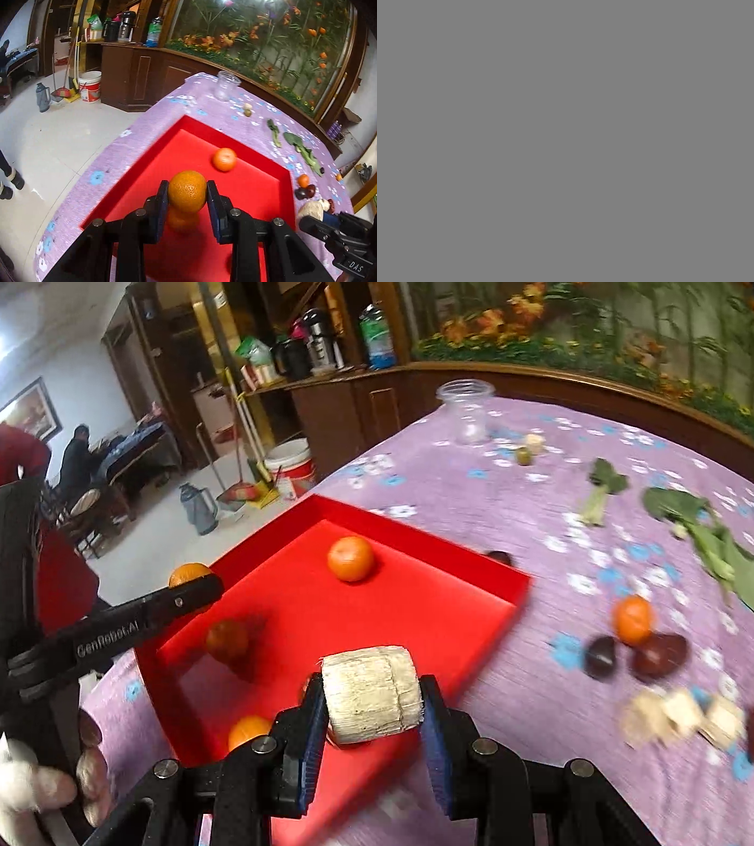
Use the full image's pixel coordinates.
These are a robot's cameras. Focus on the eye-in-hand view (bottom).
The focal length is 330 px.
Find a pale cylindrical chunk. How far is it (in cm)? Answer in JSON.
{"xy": [372, 695], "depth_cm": 10.1}
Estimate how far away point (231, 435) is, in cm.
352.3
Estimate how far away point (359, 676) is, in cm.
10.4
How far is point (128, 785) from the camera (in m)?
0.165
